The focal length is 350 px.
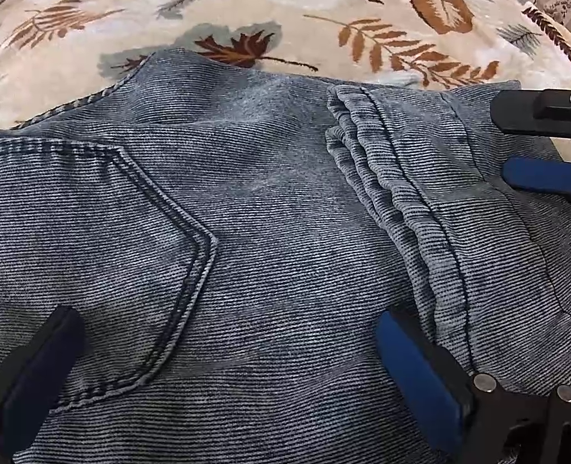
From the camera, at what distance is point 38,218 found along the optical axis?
0.103 meters

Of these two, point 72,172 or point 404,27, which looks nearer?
point 72,172

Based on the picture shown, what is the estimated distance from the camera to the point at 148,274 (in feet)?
0.353

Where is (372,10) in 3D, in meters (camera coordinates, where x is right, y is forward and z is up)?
(0.103, 0.305, 0.230)

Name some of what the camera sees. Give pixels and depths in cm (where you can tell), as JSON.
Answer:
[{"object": "pants", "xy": [229, 229], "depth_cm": 12.4}, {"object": "plush leaf-print blanket", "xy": [285, 10], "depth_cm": 28.3}, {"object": "loose hem band", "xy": [386, 184]}]

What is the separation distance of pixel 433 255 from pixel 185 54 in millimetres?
149

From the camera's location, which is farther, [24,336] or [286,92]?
[286,92]

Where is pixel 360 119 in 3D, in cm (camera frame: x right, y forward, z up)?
(3.4, 14.4, 4.8)

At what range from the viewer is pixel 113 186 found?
119 mm

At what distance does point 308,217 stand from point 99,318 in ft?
0.275

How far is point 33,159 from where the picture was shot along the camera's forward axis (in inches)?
4.18

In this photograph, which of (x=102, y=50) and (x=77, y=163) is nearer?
(x=77, y=163)

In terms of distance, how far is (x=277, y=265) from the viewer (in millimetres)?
118

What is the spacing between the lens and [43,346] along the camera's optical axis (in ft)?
0.230

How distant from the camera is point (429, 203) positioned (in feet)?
0.413

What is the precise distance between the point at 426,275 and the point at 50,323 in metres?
0.119

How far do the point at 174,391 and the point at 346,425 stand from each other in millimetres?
50

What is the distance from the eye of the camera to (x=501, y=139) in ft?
0.498
